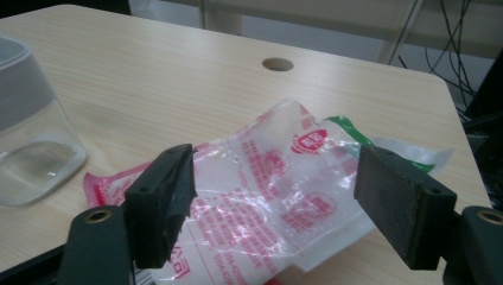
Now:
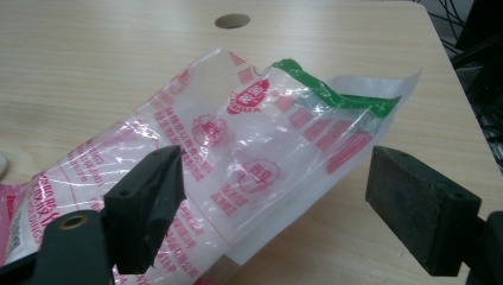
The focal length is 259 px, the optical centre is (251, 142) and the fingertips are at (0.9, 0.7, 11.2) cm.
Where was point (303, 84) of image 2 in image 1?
[353, 139]
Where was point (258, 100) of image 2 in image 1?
[317, 145]
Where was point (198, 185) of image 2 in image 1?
[268, 205]
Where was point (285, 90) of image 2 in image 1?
[339, 141]
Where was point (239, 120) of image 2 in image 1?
[301, 159]
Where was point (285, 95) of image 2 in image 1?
[339, 145]
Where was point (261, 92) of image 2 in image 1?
[320, 139]
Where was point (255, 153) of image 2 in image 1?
[315, 187]
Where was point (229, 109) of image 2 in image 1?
[293, 148]
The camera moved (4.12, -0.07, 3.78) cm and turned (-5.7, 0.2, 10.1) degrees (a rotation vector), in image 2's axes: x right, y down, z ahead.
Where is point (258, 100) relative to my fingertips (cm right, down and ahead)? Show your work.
Match in image 1: (317, 145)
Lens distortion: small
With the camera's turn undone = (317, 145) rotated by (5.7, -0.2, -10.1) degrees = (314, 108)
Parallax in x = 314 - 258 = 56 px
Pixels from centre = 314 - 251 = 63 px
Depth = (focal length * move right - pixels from centre * move ahead) / parallax = (259 * 4.12 - 63 * 3.78) / 56 = (1067.08 - 238.14) / 56 = 828.94 / 56 = 14.8 cm
Right of the camera = (x - centre x) * depth / focal length = (258 - 251) * 14.8 / 259 = 0.4 cm
Down from the camera = (y - centre y) * depth / focal length = (100 - 142) * 14.8 / 259 = -2.4 cm
Offset = (right, down, depth) - fingertips = (0.4, -2.4, 14.8) - (0.9, 0.7, 11.2) = (-0.5, -3.1, 3.6) cm
Between the fingers? no
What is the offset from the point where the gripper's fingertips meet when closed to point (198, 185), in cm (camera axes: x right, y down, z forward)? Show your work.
Match in image 1: (268, 205)
Lens distortion: small
With the camera's turn undone = (268, 205) rotated by (5.7, -0.2, -10.1) degrees = (275, 175)
Parallax in x = 275 - 198 = 77 px
Pixels from centre = 275 - 251 = 24 px
Depth = (focal length * move right - pixels from centre * move ahead) / parallax = (259 * 4.12 - 24 * 3.78) / 77 = (1067.08 - 90.72) / 77 = 976.36 / 77 = 12.7 cm
Right of the camera = (x - centre x) * depth / focal length = (198 - 251) * 12.7 / 259 = -2.6 cm
Down from the camera = (y - centre y) * depth / focal length = (185 - 142) * 12.7 / 259 = 2.1 cm
Offset = (right, down, depth) - fingertips = (-2.6, 2.1, 12.7) - (0.9, 0.7, 11.2) = (-3.5, 1.4, 1.5) cm
Between the fingers? no
